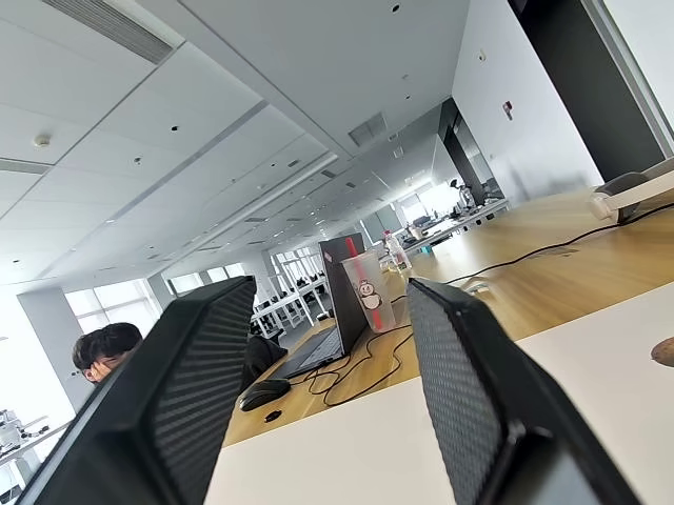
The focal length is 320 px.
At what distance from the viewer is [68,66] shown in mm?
1877

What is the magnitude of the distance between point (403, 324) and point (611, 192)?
0.432 metres

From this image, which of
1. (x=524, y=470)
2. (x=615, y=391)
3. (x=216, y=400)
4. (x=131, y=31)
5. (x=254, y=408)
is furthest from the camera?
(x=131, y=31)

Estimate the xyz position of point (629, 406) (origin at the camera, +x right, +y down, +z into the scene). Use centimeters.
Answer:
(19.6, 9.2, 21.2)

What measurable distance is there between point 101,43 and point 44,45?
11.29 inches

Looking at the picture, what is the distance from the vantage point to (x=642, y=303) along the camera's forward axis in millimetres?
309

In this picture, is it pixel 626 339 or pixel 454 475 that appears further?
pixel 626 339

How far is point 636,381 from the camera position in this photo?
22.8 centimetres

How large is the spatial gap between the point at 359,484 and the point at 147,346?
27.7 centimetres

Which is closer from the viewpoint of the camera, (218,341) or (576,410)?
(576,410)

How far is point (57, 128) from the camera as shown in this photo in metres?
2.212

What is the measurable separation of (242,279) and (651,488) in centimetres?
22.8

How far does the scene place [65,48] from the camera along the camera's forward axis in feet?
5.827

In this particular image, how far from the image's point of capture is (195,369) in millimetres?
67

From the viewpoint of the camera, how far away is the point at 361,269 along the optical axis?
0.682m

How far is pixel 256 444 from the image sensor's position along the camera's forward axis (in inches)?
17.98

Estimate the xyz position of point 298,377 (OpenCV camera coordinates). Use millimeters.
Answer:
(-84, 231, 680)

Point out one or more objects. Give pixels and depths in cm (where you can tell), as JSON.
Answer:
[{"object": "panelled ceiling", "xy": [263, 74]}, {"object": "long wooden desk", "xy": [558, 278], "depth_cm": 48.7}, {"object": "laptop", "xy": [339, 306], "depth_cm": 65.5}, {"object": "cup", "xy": [369, 299], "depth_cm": 67.8}, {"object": "mouse", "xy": [263, 391], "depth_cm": 62.6}]
